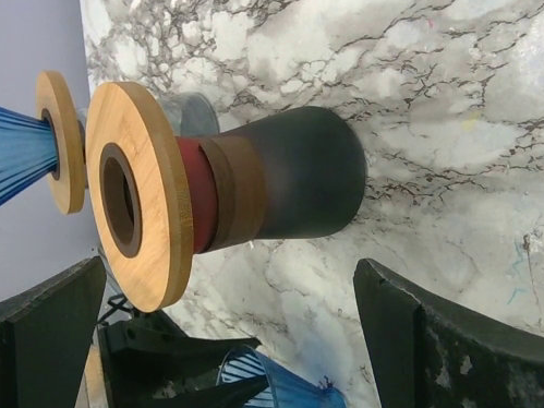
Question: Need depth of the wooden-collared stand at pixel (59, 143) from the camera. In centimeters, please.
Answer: approximately 32.1 cm

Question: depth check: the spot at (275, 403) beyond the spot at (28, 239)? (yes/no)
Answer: no

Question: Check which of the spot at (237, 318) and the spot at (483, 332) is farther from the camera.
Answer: the spot at (237, 318)

